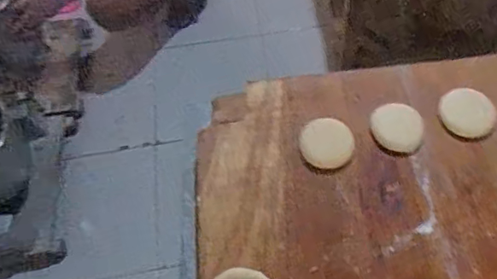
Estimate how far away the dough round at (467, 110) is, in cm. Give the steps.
Edges: (438, 113), (496, 113)
Real size: about 7.2 cm
Size in pixels = 496 - 438 = 58 px
Focal length: about 510 px
Depth = focal length * real size / size in pixels = 510 * 7.2 / 58 = 63.3 cm
